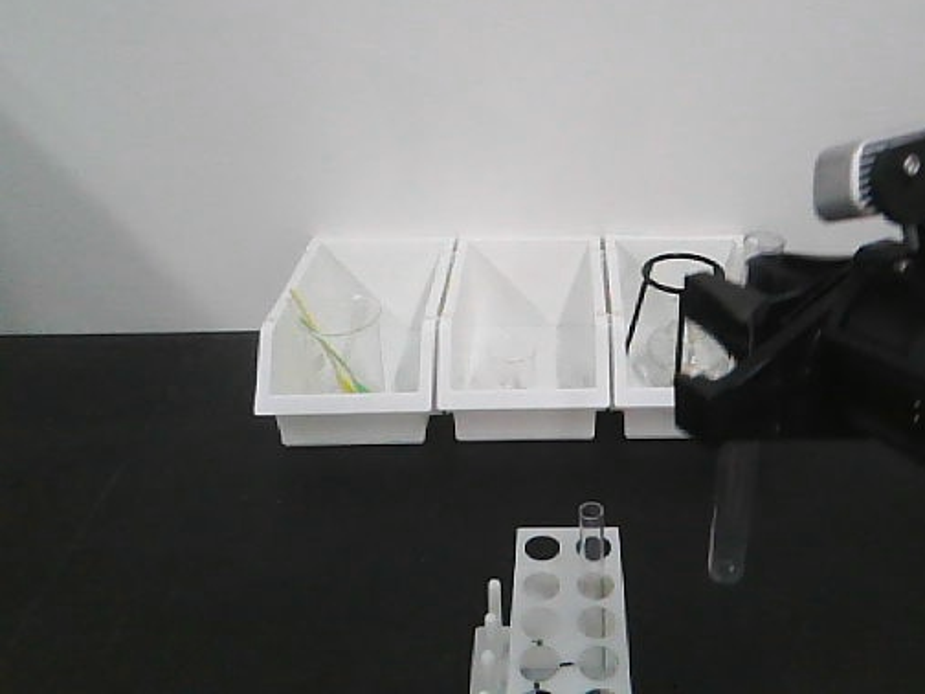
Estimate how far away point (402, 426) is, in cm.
82.5
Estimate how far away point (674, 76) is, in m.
0.920
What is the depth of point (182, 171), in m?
0.955
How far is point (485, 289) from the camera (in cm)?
100.0
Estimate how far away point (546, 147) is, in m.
0.947
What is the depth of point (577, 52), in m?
0.909
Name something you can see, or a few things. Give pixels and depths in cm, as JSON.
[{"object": "small clear glass beaker", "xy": [511, 373], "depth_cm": 92.3}, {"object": "yellow green stirring rod", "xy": [351, 382], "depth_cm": 90.0}]
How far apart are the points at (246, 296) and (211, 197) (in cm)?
12.0
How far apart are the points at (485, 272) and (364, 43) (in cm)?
27.2
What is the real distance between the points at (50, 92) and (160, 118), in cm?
10.3
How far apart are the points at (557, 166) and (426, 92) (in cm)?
15.5
